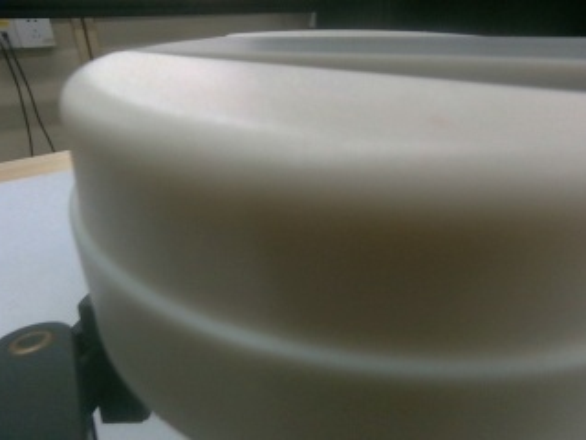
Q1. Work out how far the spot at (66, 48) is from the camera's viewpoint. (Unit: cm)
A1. Measured from the camera, the spot at (66, 48) is 124.6 cm away.

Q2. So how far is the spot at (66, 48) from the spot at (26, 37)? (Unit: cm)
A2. Measured point to point, the spot at (66, 48) and the spot at (26, 37) are 11.0 cm apart.

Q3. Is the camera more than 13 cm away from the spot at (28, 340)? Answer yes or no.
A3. no

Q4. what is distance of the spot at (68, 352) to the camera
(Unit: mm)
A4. The spot at (68, 352) sits 71 mm from the camera.

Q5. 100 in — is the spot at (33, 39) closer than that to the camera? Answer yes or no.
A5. yes

